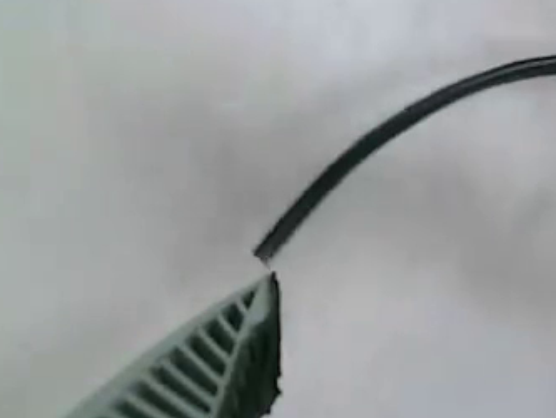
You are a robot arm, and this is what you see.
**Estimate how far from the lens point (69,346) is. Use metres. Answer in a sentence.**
That's 0.167 m.

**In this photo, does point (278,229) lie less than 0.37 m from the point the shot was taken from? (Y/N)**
Y.

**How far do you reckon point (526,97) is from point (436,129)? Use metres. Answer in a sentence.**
They're about 0.020 m apart.

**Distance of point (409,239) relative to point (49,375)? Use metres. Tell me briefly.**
Roughly 0.082 m in a straight line.

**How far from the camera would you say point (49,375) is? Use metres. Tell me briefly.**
Roughly 0.167 m from the viewpoint.

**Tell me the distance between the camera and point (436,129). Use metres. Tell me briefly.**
About 0.156 m.

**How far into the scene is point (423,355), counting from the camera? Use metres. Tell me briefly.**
Maybe 0.155 m.

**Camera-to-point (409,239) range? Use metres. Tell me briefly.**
0.156 m from the camera.

